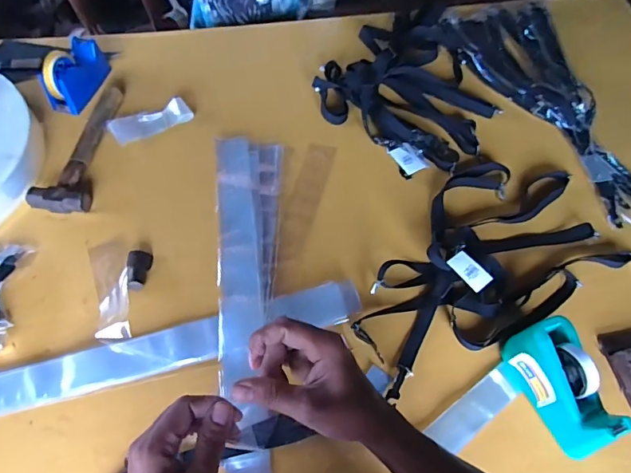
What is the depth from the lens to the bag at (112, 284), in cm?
77.0
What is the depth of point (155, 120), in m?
0.95
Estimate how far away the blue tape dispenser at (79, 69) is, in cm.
94.3
